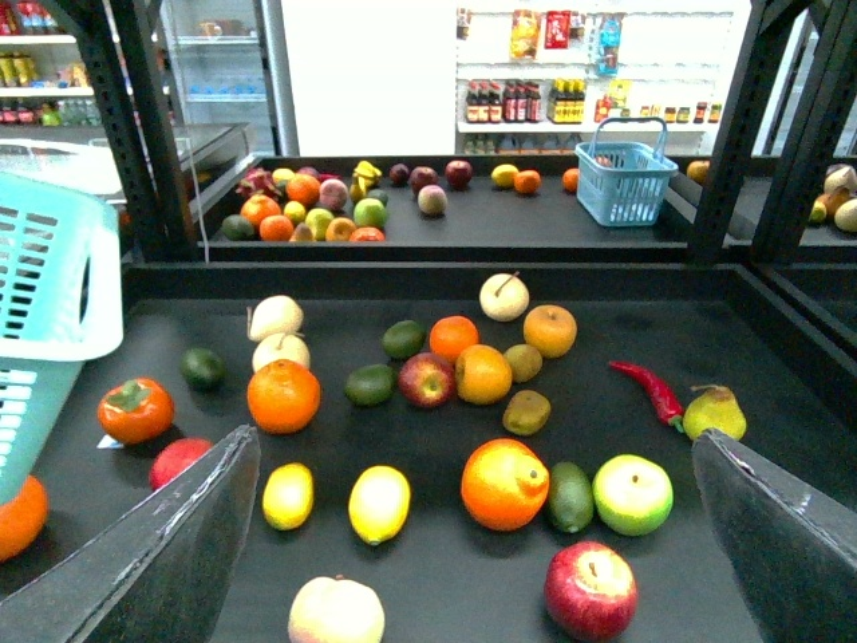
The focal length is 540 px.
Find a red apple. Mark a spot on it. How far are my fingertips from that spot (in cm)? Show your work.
Where the fingertips would meet: pixel (470, 448), depth ≈ 10.0 cm
Red apple: pixel (589, 590), depth ≈ 46.6 cm
Ahead = object depth - fingertip depth = 46.6 - 10.0 = 36.6 cm
Right of the fingertips ≈ 13.4 cm
Down from the fingertips ≈ 20.8 cm
Straight-line distance = sqrt(ahead^2 + right^2 + down^2) = sqrt(36.6^2 + 13.4^2 + 20.8^2) = 44.2 cm
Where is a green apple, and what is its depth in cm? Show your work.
Location: (632, 494)
Edge pixels: (633, 454), (633, 536)
Size in pixels = 536 - 454 = 82 px
Real size ≈ 8.8 cm
Distance from the camera = focal length * real size / size in pixels = 540 * 8.8 / 82 = 58.0 cm
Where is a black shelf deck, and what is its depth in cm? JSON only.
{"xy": [750, 336], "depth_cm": 92.3}
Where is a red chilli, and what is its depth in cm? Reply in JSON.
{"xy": [652, 389], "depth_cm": 77.4}
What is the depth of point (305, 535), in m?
0.586
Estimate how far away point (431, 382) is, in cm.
74.0
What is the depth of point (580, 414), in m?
0.753
